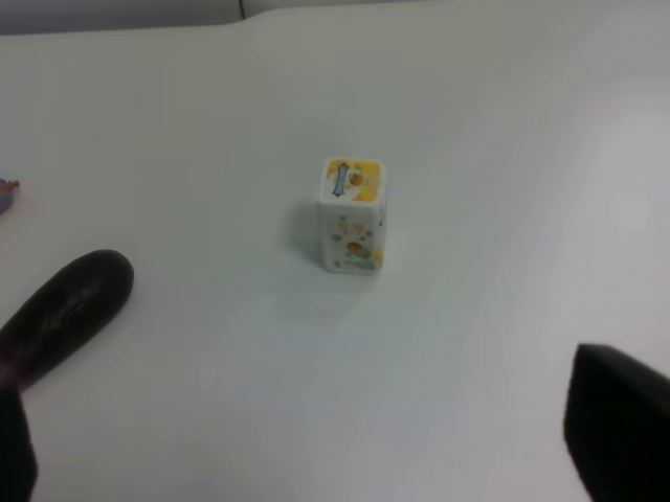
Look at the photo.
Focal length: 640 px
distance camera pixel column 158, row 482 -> About 0.369 meters.
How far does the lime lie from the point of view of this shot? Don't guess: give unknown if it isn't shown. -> unknown
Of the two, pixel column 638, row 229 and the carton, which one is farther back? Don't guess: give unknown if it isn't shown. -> Pixel column 638, row 229.
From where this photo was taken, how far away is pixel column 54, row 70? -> About 0.575 meters.
